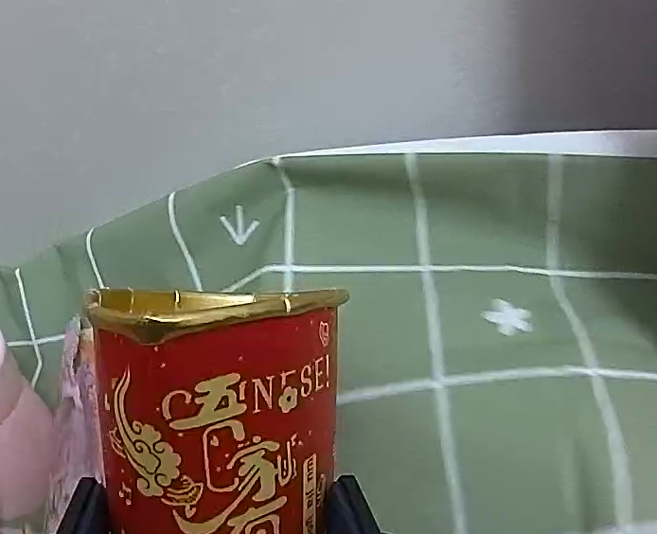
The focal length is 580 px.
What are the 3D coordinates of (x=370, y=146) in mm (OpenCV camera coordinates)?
(15, -40, 190)

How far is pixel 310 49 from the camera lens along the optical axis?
187 millimetres

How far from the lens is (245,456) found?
9.1cm

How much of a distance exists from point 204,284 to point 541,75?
142 millimetres

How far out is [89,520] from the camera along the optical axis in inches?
3.62

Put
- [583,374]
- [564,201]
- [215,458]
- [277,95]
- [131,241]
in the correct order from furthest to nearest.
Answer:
[131,241] → [277,95] → [564,201] → [583,374] → [215,458]

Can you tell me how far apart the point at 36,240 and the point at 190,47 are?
115 millimetres

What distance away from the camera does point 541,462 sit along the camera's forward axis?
0.448 feet

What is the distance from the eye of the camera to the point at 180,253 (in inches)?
8.38

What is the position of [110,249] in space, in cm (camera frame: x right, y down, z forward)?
(-8.7, -0.8, 22.4)

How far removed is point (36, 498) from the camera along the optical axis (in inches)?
7.05

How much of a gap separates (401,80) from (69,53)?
0.382ft

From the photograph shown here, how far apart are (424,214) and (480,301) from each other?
34mm

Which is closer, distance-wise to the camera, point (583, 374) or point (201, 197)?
point (583, 374)

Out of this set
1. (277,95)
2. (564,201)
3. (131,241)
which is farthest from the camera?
(131,241)

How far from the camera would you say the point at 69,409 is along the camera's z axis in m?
0.195

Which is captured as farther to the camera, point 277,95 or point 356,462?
point 277,95

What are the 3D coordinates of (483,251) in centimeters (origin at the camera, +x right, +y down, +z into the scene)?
(5.0, -0.6, 18.4)

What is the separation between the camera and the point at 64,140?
207 mm

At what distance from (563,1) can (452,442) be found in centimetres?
14.4

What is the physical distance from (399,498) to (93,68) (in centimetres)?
17.4

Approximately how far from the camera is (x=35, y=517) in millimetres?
177

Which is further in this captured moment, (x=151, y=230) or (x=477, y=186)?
(x=151, y=230)
